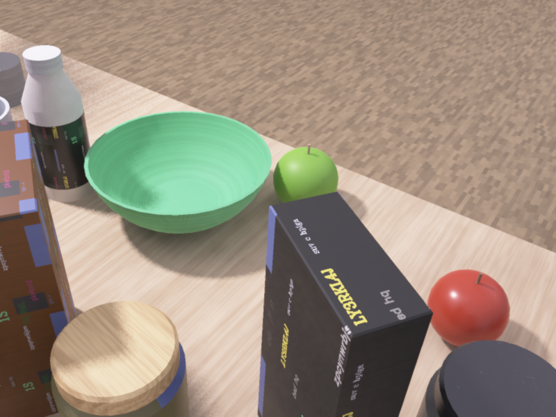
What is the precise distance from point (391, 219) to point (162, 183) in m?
0.230

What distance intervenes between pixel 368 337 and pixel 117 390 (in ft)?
0.443

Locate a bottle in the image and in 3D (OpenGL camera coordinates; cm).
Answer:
(56,124), at (-19.2, 7.3, -50.0)

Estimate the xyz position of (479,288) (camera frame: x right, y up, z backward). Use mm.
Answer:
(145, -57, -415)

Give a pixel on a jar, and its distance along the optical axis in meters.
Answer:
(119, 364), 0.293 meters

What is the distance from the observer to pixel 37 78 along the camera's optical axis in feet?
1.585

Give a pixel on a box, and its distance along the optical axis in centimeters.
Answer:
(334, 317), 22.7 centimeters

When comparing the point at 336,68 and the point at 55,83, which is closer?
the point at 55,83

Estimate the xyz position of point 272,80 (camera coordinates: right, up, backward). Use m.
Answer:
(-0.022, 0.552, -2.478)

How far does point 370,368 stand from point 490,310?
0.206 metres

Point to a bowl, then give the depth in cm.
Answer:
(178, 169), 59.0 cm

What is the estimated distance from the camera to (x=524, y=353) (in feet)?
1.003

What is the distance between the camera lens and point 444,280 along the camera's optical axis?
0.431 m

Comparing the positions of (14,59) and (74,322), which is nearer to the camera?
(74,322)

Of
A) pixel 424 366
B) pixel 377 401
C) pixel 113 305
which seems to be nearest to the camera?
pixel 377 401

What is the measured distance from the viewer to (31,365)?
0.344 meters

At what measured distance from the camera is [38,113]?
0.492m

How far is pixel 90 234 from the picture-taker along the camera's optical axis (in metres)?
0.518

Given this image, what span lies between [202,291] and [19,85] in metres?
0.385

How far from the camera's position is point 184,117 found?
588 millimetres

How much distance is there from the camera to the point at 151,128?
58.2 cm
